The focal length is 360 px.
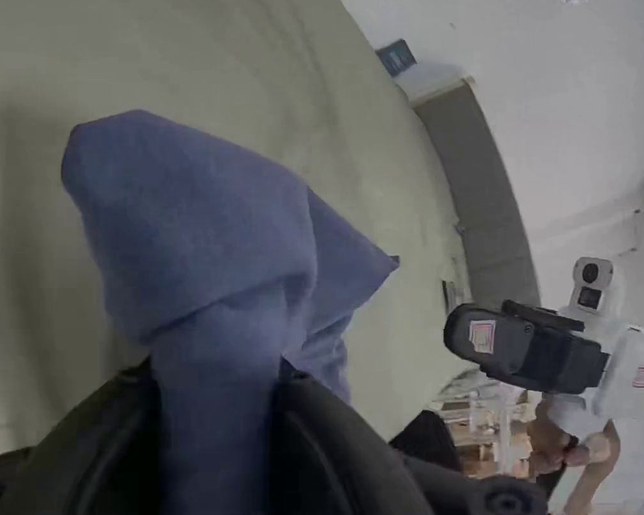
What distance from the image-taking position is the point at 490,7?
1147mm

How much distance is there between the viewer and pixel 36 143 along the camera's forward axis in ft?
0.338

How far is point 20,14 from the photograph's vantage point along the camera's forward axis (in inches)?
3.67

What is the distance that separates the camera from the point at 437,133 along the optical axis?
1.527 meters

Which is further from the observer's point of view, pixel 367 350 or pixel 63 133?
pixel 367 350

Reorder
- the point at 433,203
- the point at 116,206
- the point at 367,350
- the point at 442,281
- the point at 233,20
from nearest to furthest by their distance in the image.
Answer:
the point at 116,206, the point at 233,20, the point at 367,350, the point at 442,281, the point at 433,203

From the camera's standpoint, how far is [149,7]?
170 mm

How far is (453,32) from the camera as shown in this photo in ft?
4.171

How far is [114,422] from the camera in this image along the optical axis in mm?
67

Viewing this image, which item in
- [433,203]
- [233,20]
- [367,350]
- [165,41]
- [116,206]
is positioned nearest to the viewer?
[116,206]

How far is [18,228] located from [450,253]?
1.232 metres

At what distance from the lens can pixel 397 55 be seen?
136.4 cm

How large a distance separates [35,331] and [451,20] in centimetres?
159.4

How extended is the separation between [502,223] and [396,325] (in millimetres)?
1094

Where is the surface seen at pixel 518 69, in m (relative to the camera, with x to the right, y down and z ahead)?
(1.053, -0.872, 1.530)

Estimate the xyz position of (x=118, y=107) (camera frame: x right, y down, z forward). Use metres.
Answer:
(-0.095, -0.072, 0.142)

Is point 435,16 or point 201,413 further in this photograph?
point 435,16

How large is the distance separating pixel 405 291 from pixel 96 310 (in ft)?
1.623

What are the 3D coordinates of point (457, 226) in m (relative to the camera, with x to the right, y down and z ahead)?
(0.548, -0.108, 1.411)

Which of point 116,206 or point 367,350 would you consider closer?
point 116,206

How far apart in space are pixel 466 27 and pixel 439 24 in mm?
140

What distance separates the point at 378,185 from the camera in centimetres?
54.3

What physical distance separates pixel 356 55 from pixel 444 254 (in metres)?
0.642
